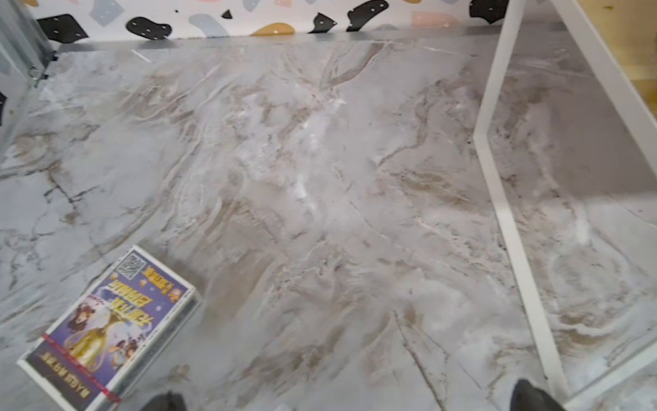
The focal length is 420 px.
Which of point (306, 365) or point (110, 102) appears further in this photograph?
point (110, 102)

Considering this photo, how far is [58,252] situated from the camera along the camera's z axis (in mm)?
322

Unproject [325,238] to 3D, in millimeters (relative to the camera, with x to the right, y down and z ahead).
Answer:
(-1, 22, 316)

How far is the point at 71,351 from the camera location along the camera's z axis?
0.263m

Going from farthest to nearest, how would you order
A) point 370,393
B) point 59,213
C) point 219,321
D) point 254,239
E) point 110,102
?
1. point 110,102
2. point 59,213
3. point 254,239
4. point 219,321
5. point 370,393

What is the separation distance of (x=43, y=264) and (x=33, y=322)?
41 millimetres

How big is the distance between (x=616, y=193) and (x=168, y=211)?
35.4cm

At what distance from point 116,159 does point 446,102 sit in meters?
0.298

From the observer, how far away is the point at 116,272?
29.0 centimetres

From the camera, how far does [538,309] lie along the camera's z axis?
0.903 ft

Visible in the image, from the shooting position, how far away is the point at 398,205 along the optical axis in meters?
0.327

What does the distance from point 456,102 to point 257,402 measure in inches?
11.27

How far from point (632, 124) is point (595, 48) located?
0.040m

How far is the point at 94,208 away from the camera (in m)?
0.343

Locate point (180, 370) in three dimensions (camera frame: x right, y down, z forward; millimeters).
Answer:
(-90, 93, 271)

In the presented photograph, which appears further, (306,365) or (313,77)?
(313,77)

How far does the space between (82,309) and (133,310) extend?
32mm

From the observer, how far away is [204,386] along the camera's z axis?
0.265 metres

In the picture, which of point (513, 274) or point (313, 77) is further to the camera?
point (313, 77)

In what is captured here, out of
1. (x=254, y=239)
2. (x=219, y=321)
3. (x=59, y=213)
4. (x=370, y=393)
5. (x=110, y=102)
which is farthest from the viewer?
(x=110, y=102)

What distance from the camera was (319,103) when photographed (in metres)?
0.397

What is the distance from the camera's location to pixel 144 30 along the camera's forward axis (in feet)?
1.534

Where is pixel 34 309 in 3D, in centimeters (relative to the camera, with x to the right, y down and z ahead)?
(-19.6, 6.3, 29.9)
